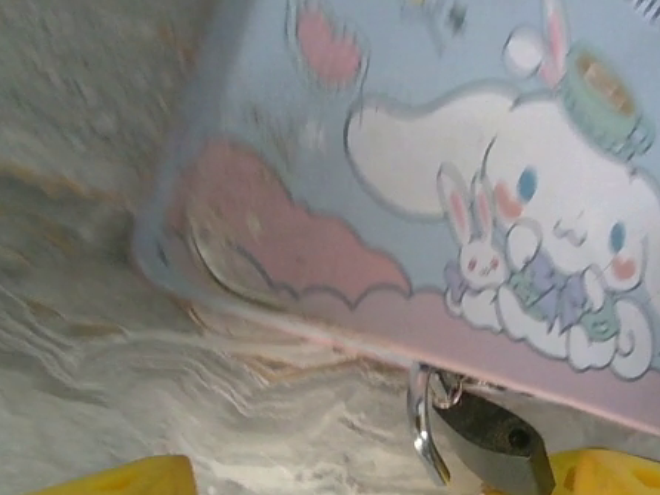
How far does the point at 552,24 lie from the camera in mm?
140

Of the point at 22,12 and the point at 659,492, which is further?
the point at 22,12

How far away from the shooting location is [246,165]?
10.6cm

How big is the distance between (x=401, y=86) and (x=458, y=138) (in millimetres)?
17

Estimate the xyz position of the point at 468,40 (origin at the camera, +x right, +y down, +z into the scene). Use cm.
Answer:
(3.1, -4.6, 12.8)

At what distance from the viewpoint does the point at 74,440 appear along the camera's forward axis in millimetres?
154

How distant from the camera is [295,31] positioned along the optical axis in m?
0.111

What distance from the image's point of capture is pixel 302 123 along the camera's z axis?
11.1cm

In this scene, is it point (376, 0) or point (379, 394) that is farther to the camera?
point (379, 394)

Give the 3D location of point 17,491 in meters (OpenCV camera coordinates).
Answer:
(-0.078, 0.061, 0.147)

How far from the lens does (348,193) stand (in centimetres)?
11.4

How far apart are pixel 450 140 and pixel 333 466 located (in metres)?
0.115

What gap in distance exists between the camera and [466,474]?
0.211 m

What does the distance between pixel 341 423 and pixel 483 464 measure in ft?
0.162

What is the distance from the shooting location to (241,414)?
0.573 ft

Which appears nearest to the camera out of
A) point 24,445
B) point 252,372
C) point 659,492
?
point 659,492

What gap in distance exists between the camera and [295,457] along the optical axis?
0.181 m

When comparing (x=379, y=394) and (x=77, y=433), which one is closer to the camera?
(x=77, y=433)

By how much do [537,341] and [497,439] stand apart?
3.5 cm

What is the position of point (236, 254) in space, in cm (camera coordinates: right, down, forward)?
(-1.7, 0.1, 10.5)

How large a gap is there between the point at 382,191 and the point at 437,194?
0.53 inches

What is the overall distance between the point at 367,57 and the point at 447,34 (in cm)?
2.2

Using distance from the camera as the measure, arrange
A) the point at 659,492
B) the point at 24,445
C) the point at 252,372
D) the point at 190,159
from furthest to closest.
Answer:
the point at 252,372
the point at 24,445
the point at 190,159
the point at 659,492
